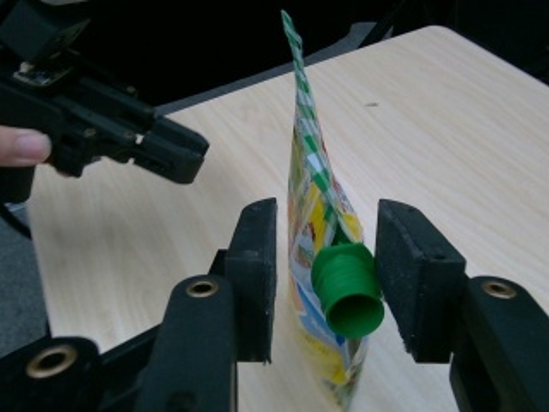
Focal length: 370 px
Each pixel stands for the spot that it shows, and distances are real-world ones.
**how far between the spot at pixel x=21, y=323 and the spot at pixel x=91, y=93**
91.2 cm

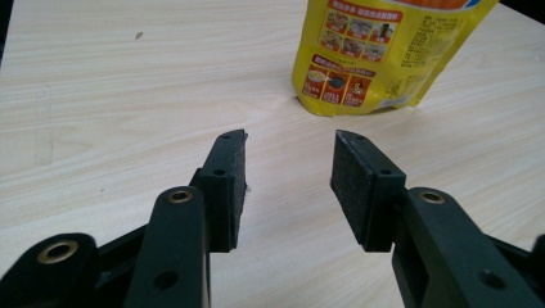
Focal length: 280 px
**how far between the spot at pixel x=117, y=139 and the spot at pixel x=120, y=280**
16.0 cm

